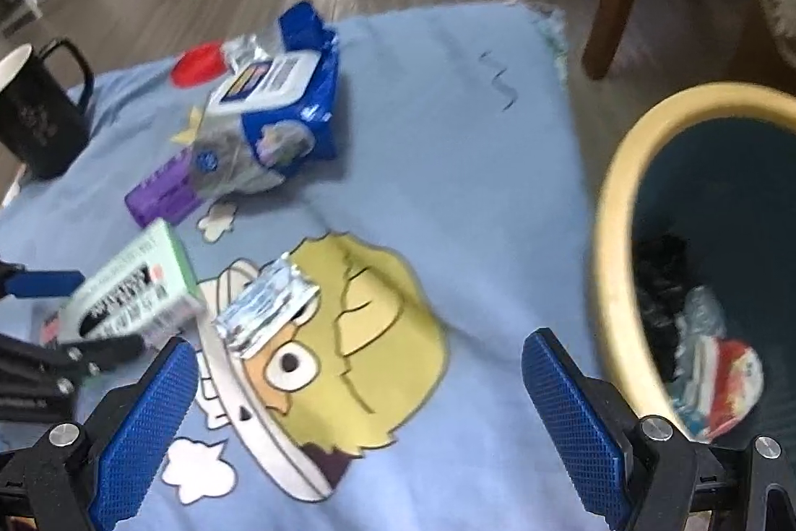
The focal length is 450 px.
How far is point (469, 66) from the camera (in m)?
0.288
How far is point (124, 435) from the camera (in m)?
0.070
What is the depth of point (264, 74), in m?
0.281
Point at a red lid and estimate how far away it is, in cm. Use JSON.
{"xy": [199, 64], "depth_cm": 36.9}
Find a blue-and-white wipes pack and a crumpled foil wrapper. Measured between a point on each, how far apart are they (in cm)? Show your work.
Blue-and-white wipes pack: pixel (274, 103), depth ~ 24.6 cm
Crumpled foil wrapper: pixel (263, 311), depth ~ 23.5 cm
Difference in the image plane ~ 11.6 cm
Depth difference = 24.6 - 23.5 = 1.1 cm
Total distance = sqrt(difference in the image plane**2 + depth difference**2) = sqrt(11.6**2 + 1.1**2) = 11.7 cm
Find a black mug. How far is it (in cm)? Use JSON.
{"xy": [32, 111], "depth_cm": 30.2}
